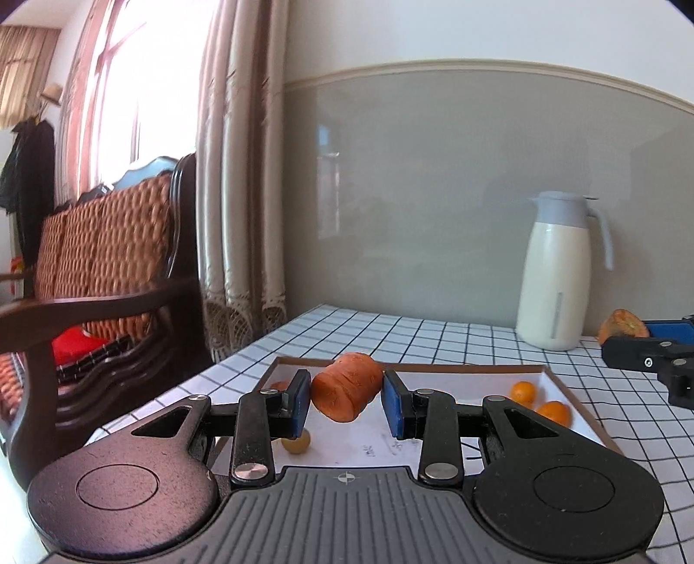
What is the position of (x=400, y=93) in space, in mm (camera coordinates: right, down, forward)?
(115, -442, 587)

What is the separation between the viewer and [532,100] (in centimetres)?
48.3

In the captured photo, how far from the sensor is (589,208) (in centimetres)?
42.7

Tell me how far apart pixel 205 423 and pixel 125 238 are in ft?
3.142

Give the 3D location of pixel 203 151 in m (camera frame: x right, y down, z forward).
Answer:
(-0.324, -0.335, 0.629)

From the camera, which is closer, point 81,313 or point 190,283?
point 81,313

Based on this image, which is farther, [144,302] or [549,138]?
[144,302]

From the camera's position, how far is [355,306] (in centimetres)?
73.3

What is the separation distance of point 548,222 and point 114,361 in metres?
0.916

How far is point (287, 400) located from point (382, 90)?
0.703 meters

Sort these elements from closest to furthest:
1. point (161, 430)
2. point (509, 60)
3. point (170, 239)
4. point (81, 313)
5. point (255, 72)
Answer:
point (161, 430) → point (81, 313) → point (509, 60) → point (255, 72) → point (170, 239)

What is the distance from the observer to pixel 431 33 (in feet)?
1.724

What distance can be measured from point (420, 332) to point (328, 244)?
29.5 cm

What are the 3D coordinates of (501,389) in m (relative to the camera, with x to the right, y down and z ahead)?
(0.182, 0.106, 0.344)

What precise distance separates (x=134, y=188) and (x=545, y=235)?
1053 mm

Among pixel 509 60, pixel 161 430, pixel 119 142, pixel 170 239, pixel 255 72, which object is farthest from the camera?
pixel 119 142

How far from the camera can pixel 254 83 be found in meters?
0.594

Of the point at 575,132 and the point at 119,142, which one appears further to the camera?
the point at 119,142

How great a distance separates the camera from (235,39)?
0.535m

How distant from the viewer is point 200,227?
0.671 meters

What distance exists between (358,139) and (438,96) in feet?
0.662

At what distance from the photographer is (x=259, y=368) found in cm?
43.2

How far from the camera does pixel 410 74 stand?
567mm
